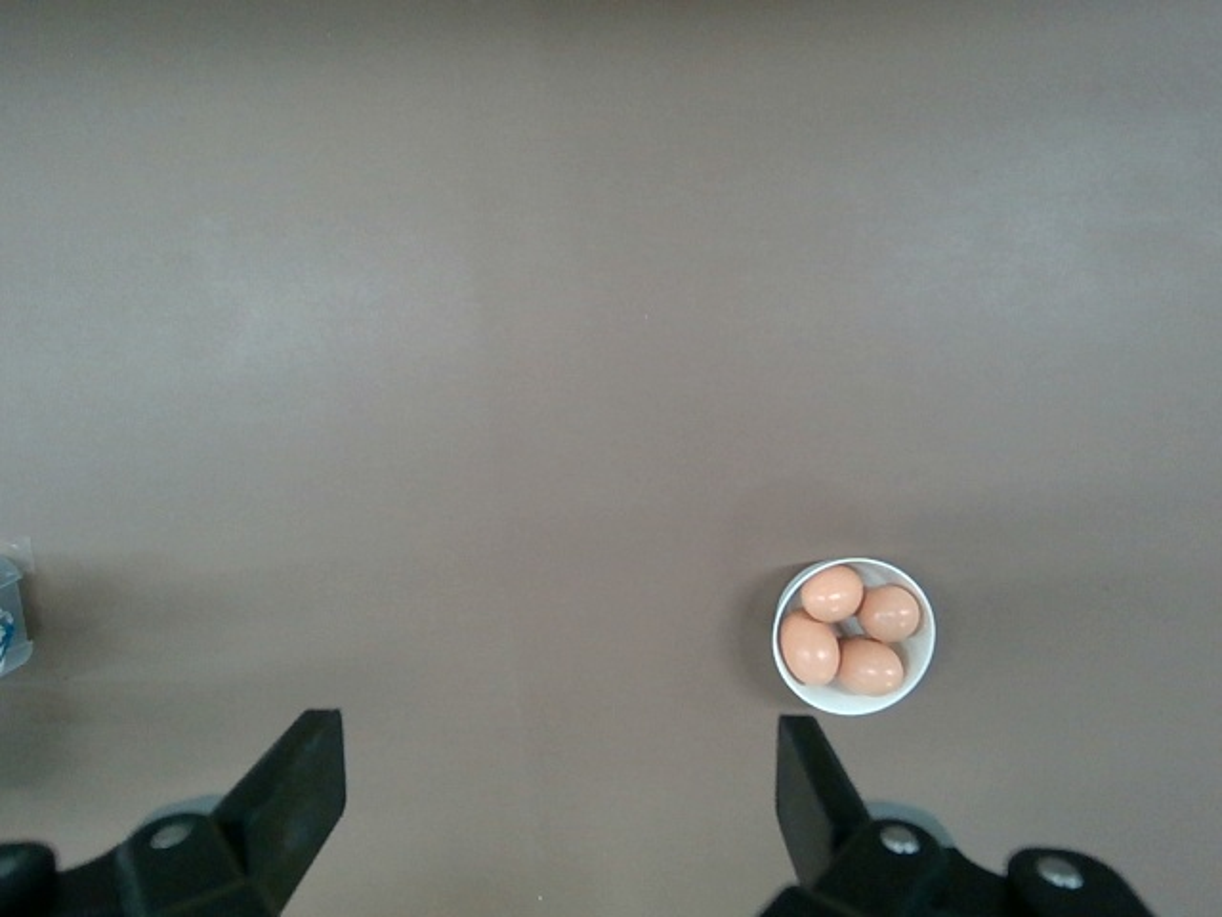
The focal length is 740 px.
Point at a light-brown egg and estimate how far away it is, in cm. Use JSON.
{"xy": [888, 616], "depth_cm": 53.3}
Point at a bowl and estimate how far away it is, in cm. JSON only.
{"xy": [913, 650], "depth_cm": 54.5}
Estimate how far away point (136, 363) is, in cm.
56.6
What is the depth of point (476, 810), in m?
0.60
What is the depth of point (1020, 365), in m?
0.56
